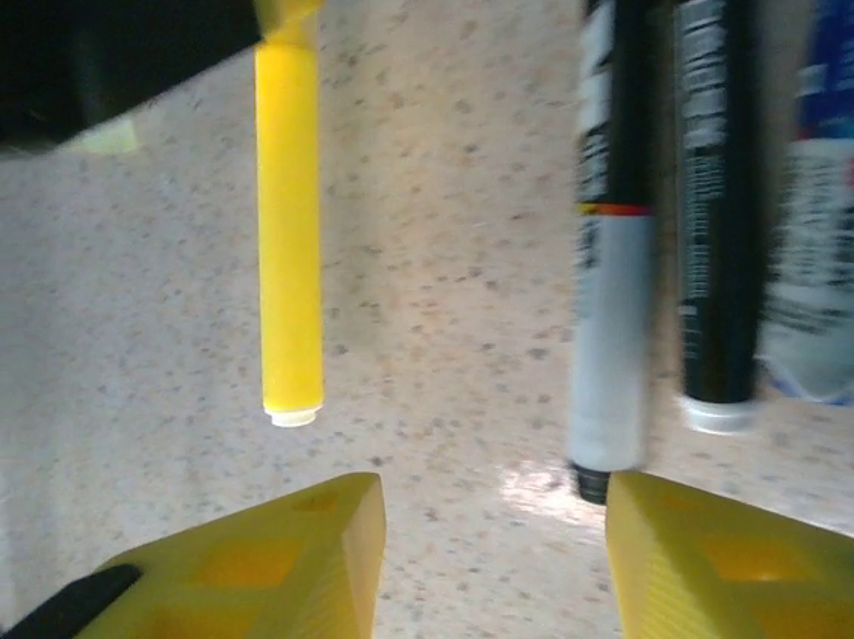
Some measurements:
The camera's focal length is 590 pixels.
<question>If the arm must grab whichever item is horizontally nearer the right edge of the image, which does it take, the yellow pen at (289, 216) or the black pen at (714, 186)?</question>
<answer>the black pen</answer>
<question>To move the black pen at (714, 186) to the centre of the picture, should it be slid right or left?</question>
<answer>left</answer>
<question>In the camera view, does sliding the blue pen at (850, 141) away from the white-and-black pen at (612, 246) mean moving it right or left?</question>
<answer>right</answer>
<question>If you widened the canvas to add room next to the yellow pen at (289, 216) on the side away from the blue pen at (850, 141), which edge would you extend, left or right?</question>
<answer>left</answer>
